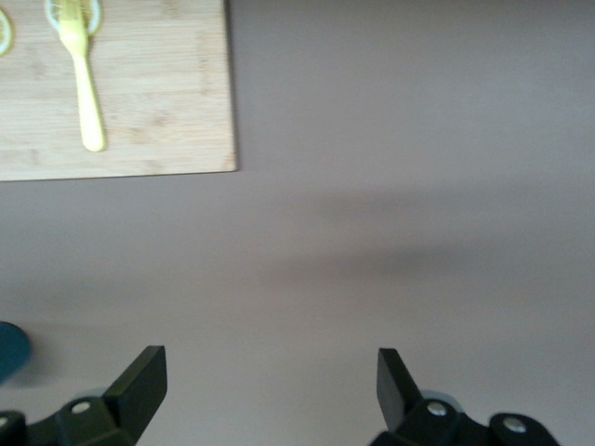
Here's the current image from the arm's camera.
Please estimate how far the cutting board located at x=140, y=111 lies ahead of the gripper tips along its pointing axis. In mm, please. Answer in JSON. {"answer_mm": 281}
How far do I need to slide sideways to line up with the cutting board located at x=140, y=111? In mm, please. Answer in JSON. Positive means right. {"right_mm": -174}
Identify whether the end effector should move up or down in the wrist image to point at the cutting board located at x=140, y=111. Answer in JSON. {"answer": "up"}
